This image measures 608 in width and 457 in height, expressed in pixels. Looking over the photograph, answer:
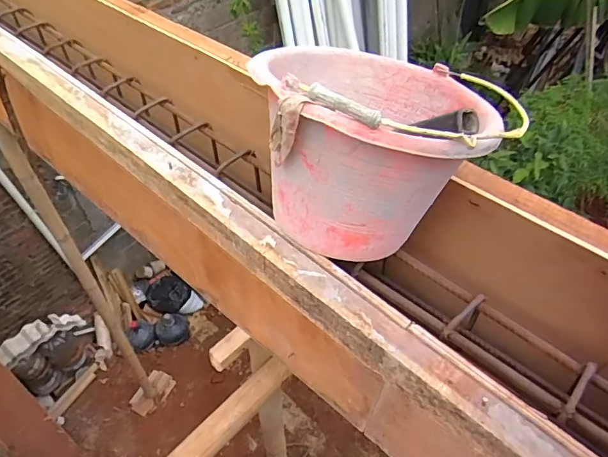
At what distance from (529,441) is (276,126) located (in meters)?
0.392

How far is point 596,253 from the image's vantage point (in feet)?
1.746

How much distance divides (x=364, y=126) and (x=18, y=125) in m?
1.067

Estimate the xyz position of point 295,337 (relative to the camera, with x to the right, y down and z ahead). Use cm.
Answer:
(-1.5, 17.7, 73.8)

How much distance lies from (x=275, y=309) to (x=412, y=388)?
0.307 metres

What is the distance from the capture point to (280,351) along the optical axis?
794 millimetres

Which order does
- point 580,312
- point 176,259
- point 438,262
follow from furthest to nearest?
1. point 176,259
2. point 438,262
3. point 580,312

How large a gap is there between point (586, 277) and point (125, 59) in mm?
1043

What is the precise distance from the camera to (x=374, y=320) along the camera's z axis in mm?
506

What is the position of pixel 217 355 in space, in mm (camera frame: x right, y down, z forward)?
(-160, 235, 839)

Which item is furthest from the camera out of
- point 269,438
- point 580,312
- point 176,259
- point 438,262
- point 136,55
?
point 269,438

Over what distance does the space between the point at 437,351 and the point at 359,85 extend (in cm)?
37.6

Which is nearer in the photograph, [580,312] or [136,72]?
[580,312]

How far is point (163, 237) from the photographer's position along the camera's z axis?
907mm

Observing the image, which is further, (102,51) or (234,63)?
(102,51)

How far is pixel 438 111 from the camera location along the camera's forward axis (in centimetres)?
59.5

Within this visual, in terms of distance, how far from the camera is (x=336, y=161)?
460 millimetres

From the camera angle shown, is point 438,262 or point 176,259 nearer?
point 438,262

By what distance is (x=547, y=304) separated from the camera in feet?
1.989

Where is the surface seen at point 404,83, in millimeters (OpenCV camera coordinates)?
(138, -198, 620)

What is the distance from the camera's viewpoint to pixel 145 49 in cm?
98.3

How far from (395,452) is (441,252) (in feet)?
1.065

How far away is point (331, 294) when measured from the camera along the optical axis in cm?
52.6
